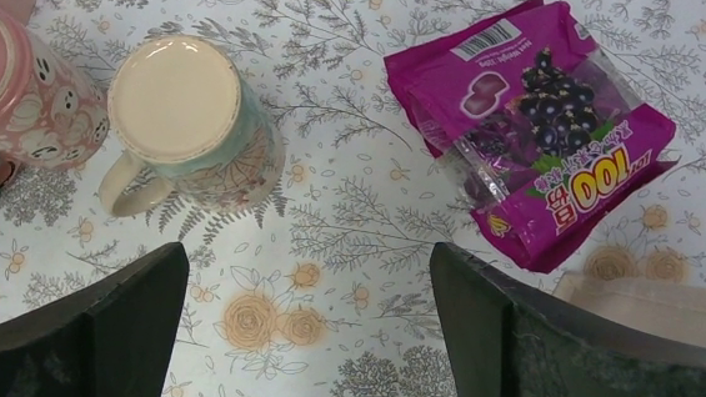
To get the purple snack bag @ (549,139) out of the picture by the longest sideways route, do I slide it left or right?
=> Left
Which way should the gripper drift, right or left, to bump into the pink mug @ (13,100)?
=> Left
